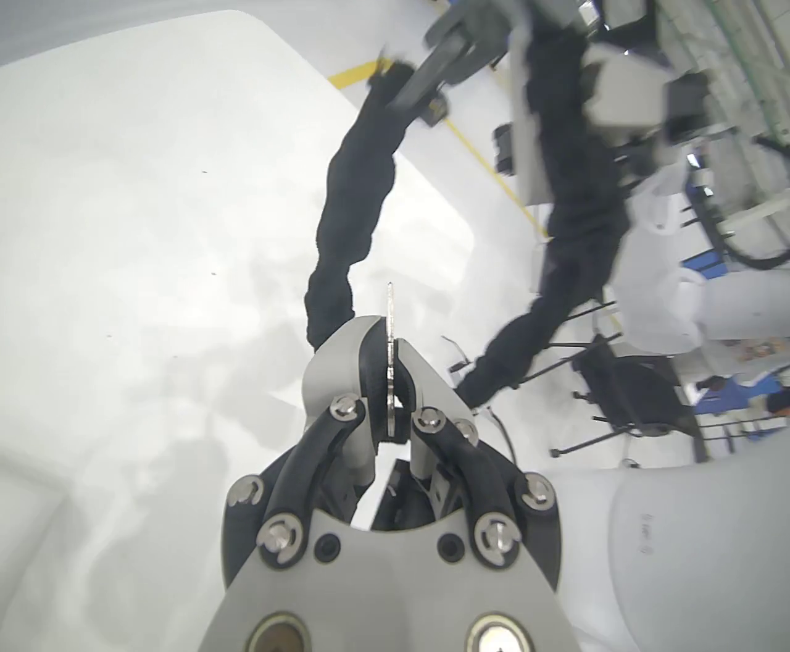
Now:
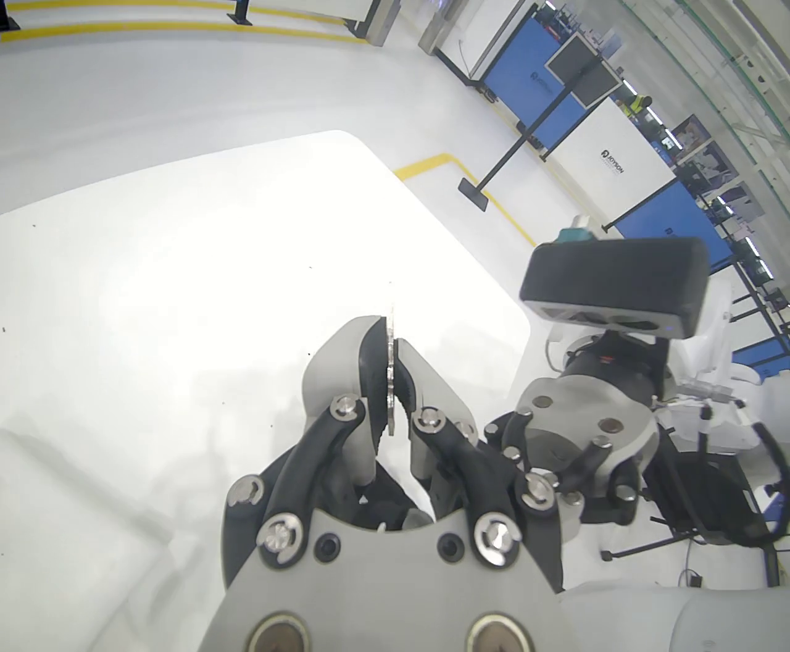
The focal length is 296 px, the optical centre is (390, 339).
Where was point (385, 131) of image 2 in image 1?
[311, 28]
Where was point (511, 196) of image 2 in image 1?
[460, 109]
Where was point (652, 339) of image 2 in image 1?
hidden
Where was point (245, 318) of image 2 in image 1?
[123, 234]
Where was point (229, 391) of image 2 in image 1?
[114, 320]
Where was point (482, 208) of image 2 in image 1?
[430, 124]
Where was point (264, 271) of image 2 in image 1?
[142, 177]
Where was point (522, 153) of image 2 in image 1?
hidden
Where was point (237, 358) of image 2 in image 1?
[120, 282]
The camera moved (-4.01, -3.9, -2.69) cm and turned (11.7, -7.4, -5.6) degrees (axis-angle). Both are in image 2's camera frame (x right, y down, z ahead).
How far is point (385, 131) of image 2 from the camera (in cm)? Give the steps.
Match in image 1: (311, 28)
Lens distortion: too large to triangulate
Depth ≈ 222.1 cm
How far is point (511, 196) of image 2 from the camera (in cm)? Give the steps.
Match in image 1: (460, 109)
Lens distortion: too large to triangulate
Depth ≈ 286.1 cm
